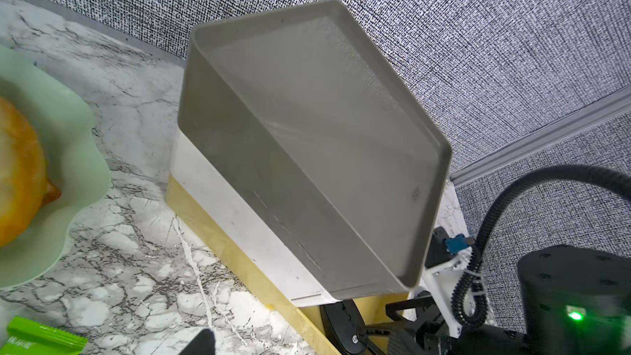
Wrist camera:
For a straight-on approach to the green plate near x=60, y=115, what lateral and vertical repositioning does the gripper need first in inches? 8.8 in left, 2.2 in up
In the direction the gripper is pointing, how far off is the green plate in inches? 6.9 in
